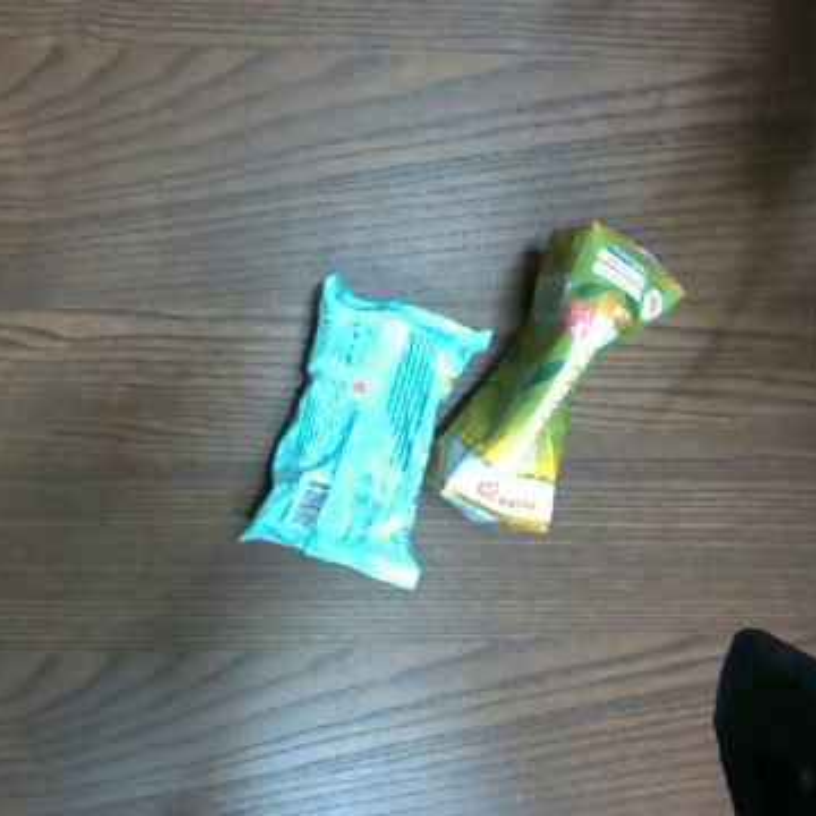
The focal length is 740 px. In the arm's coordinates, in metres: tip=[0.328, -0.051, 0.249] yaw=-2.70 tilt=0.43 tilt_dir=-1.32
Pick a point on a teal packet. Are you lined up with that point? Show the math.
Teal packet: at (391, 354)
Where the gripper would land: (270, 466)
Gap right in the image ≈ 0.052 m
Gap up in the image ≈ 0.051 m
Image right, in the arm's axes = (cos(yaw), sin(yaw)) = (cos(-2.70), sin(-2.70)) = (-0.904, -0.427)
Image up, in the arm's axes = (-sin(yaw), cos(yaw)) = (0.427, -0.904)
Move = gap right × image right + gap up × image up = 0.052 × (-0.904, -0.427) + 0.051 × (0.427, -0.904) = (-0.025, -0.068) m
Goal = tip + move = (0.328, -0.051) + (-0.025, -0.068) = (0.303, -0.119) m
Length of the move = √((-0.025)² + (-0.068)²) = 0.072 m
Lined up (within 0.02 m)? 0.072 ≥ 0.02, so no
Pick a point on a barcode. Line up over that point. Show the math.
Barcode: at (313, 488)
Where the gripper would land: (270, 466)
Gap right in the image ≈ 0.019 m
Gap up in the image ≈ -0.009 m
Image right, in the arm's axes = (cos(yaw), sin(yaw)) = (cos(-2.70), sin(-2.70)) = (-0.904, -0.427)
Image up, in the arm's axes = (-sin(yaw), cos(yaw)) = (0.427, -0.904)
Move = gap right × image right + gap up × image up = 0.019 × (-0.904, -0.427) + (-0.009) × (0.427, -0.904) = (-0.021, 0.000) m
Goal = tip + move = (0.328, -0.051) + (-0.021, 0.000) = (0.307, -0.051) m
Length of the move = √((-0.021)² + 0.000²) = 0.021 m
Lined up before the move (within 0.02 m)? 0.021 ≥ 0.02, so no
